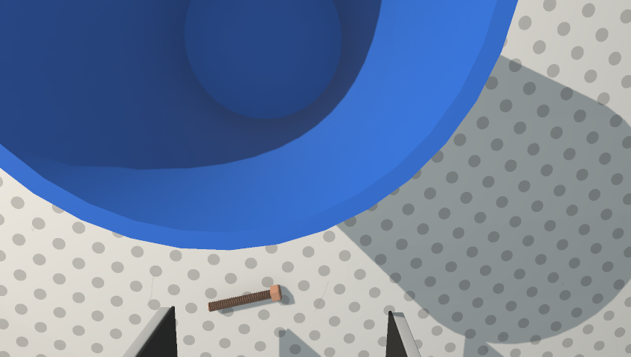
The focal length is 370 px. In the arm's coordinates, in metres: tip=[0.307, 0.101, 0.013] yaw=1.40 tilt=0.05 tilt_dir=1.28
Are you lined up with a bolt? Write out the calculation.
Bolt: at (247, 299)
Where the gripper would land: (285, 278)
Gap right in the image ≈ -0.015 m
Gap up in the image ≈ -0.007 m
Image right, in the arm's axes = (cos(yaw), sin(yaw)) = (cos(1.40), sin(1.40)) = (0.170, 0.985)
Image up, in the arm's axes = (-sin(yaw), cos(yaw)) = (-0.985, 0.170)
Move = gap right * image right + gap up * image up = -0.015 * (0.170, 0.985) + (-0.007) * (-0.985, 0.170) = (0.004, -0.016) m
New position = tip + move = (0.307, 0.101) + (0.004, -0.016) = (0.311, 0.085) m
Length of the move = sqrt(0.004^2 + (-0.016)^2) = 0.016 m
Lined up (within 0.02 m)? 0.016 < 0.02, so yes
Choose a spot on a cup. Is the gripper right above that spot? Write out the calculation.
Cup: at (234, 108)
Where the gripper would land: (285, 278)
Gap right in the image ≈ -0.018 m
Gap up in the image ≈ 0.071 m
Image right, in the arm's axes = (cos(yaw), sin(yaw)) = (cos(1.40), sin(1.40)) = (0.170, 0.985)
Image up, in the arm's axes = (-sin(yaw), cos(yaw)) = (-0.985, 0.170)
Move = gap right * image right + gap up * image up = -0.018 * (0.170, 0.985) + 0.071 * (-0.985, 0.170) = (-0.073, -0.006) m
New position = tip + move = (0.307, 0.101) + (-0.073, -0.006) = (0.234, 0.095) m
Length of the move = sqrt((-0.073)^2 + (-0.006)^2) = 0.073 m
Lined up (within 0.02 m)? 0.073 >= 0.02, so no
